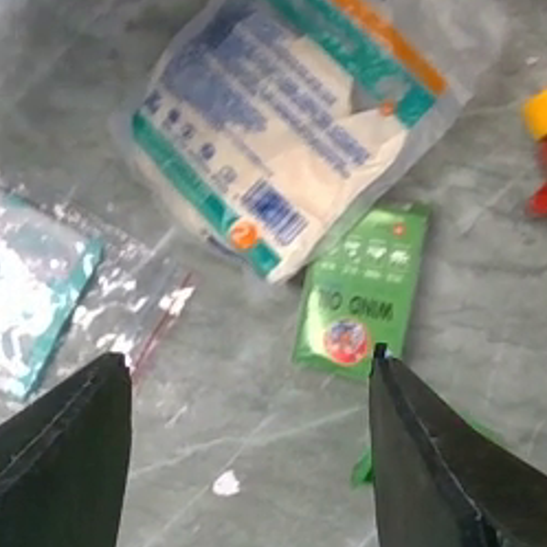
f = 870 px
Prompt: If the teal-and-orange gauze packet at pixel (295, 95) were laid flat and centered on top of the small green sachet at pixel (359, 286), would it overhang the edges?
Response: yes

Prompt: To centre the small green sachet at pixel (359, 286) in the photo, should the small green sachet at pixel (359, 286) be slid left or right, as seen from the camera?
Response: left

